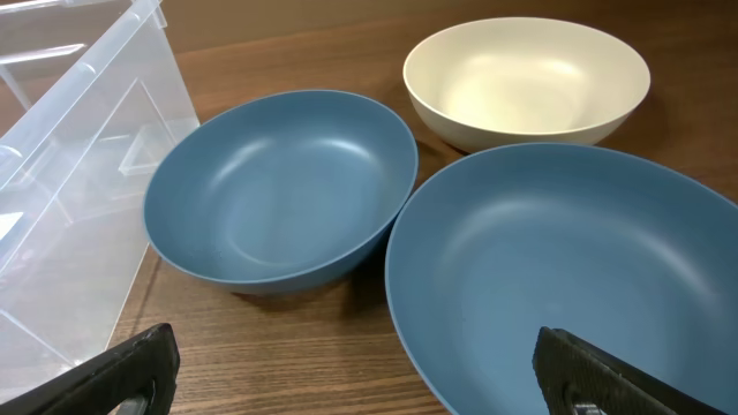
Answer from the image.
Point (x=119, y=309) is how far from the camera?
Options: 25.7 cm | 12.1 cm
25.7 cm
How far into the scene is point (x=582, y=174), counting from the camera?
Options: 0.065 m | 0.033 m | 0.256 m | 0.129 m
0.256 m
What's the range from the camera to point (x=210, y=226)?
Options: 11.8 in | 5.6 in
11.8 in
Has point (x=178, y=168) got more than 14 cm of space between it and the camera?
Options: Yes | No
Yes
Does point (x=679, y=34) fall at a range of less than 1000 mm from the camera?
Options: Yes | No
Yes
